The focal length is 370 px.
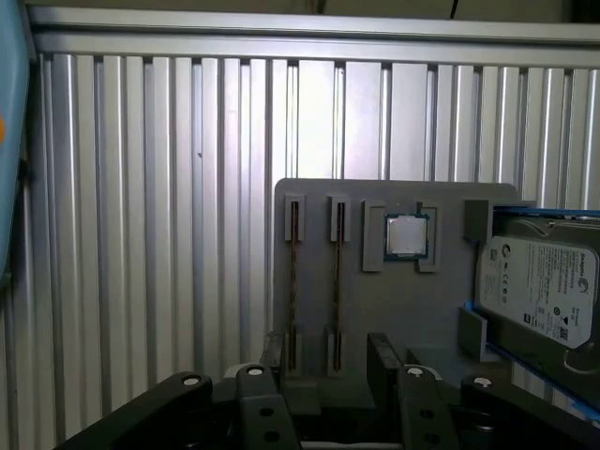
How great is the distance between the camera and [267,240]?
12.38 inches

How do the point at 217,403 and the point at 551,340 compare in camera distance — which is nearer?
the point at 217,403

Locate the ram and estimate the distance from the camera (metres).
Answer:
(292, 282), 0.309 metres

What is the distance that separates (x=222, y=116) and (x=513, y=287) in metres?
0.26

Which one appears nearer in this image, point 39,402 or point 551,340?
point 551,340

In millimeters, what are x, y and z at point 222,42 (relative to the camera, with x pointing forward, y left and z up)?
(304, 64, 154)

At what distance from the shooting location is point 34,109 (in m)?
0.30

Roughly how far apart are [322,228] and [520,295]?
15.2 centimetres

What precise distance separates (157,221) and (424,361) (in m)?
0.26

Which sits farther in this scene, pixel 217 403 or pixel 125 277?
pixel 125 277

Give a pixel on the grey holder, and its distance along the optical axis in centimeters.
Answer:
[375,310], 31.5 centimeters

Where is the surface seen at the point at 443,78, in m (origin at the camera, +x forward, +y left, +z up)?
(0.311, -0.121, 0.127)

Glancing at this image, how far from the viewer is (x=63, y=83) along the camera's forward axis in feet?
0.99

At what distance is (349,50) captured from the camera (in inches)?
12.11

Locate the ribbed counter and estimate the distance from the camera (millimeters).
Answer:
(142, 235), 309 millimeters

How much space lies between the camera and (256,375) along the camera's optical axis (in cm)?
10.7

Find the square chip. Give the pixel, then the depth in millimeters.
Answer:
(405, 235), 301 millimeters

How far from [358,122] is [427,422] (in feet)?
0.87

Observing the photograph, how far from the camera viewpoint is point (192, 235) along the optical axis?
312 millimetres

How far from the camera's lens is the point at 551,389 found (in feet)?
1.10

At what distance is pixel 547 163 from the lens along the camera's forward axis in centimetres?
31.9
